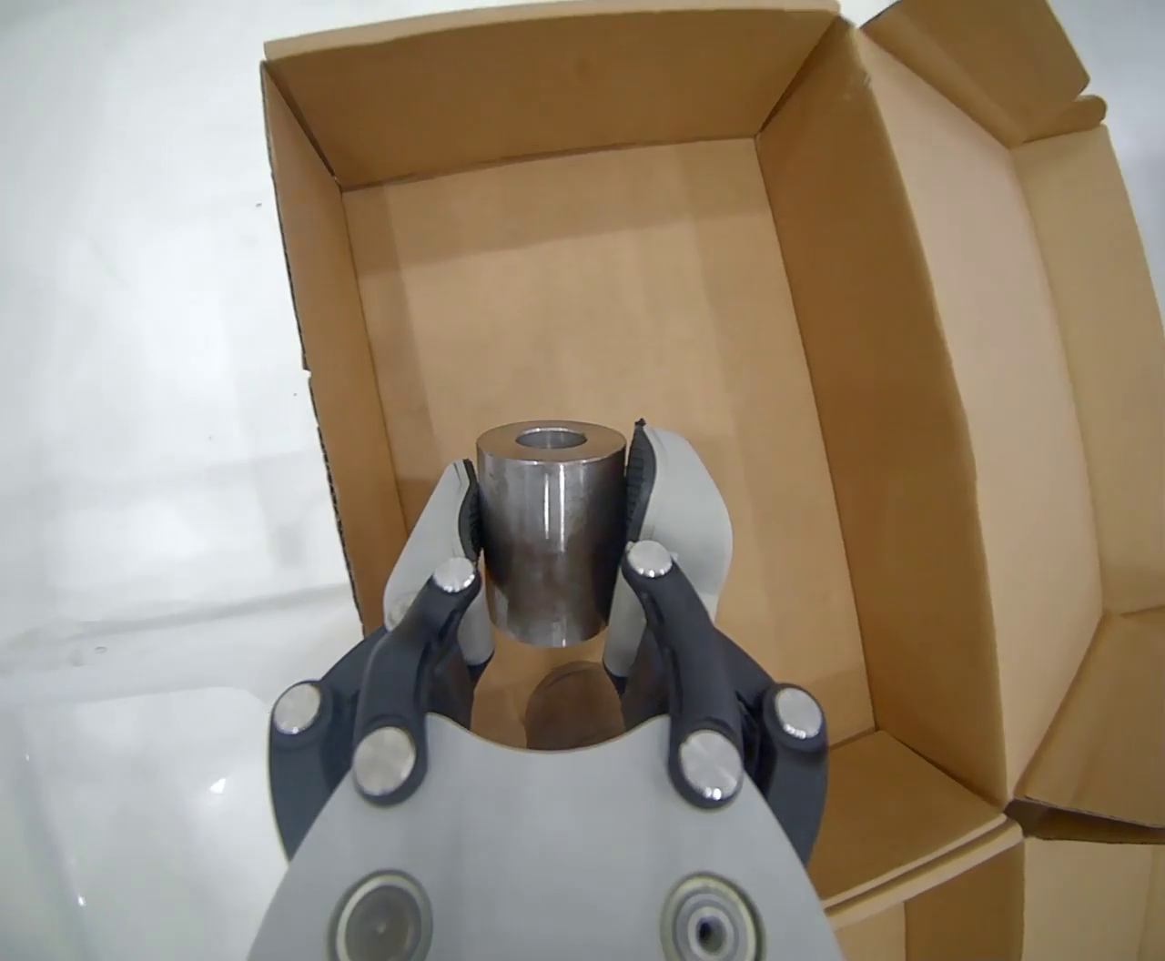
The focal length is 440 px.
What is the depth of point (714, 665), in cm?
7.0
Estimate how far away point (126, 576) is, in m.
0.18
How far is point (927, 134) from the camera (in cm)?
16.7
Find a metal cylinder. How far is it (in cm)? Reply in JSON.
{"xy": [552, 479], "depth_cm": 9.9}
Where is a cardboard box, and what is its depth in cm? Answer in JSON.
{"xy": [815, 248], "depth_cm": 19.0}
